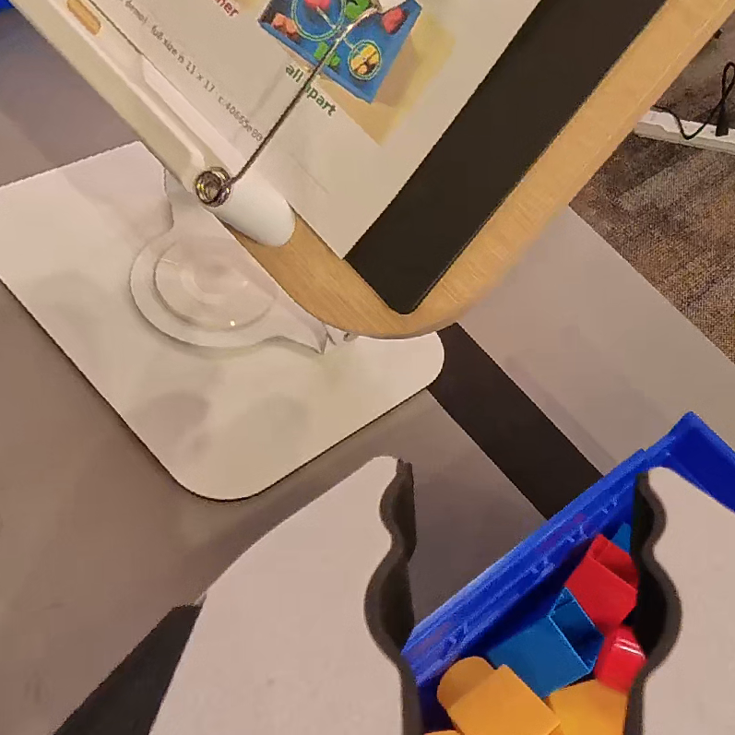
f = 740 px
please estimate depth for the surface at <471, 26>
A: 23.5 cm
B: 11.4 cm
C: 5.5 cm
A
Estimate the distance that separates the surface at <157, 657> and the surface at <706, 503>.
A: 7.9 cm
B: 5.3 cm
C: 3.6 cm
A
what is distance of the surface at <696, 385> to the camera
A: 93.8 cm
B: 45.4 cm
B
How far off is the surface at <241, 250> from whoever took this picture?
A: 46.1 cm
B: 32.5 cm
A
distance camera the surface at <107, 566>
A: 61.2 cm
B: 35.7 cm
C: 20.8 cm
B
